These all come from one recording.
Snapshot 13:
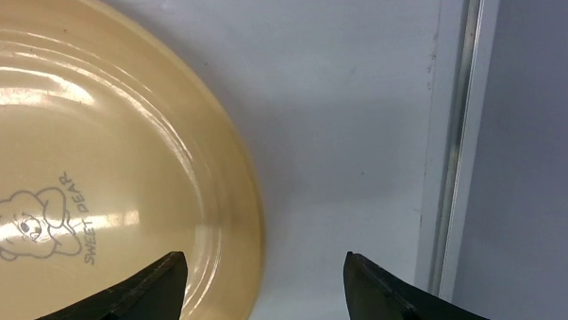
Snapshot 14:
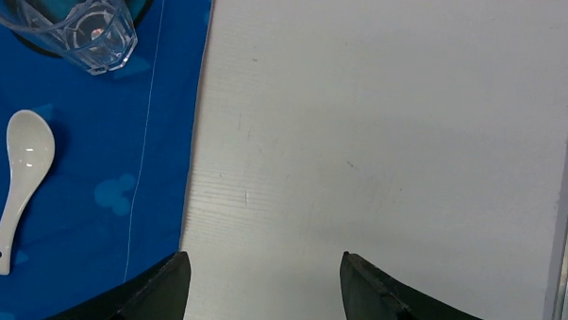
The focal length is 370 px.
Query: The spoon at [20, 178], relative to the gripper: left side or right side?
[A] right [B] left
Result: B
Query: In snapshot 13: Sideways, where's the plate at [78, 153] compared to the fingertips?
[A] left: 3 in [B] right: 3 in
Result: A
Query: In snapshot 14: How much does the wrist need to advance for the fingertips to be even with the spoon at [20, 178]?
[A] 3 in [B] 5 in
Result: B
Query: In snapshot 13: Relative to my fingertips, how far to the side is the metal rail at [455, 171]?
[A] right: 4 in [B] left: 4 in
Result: A
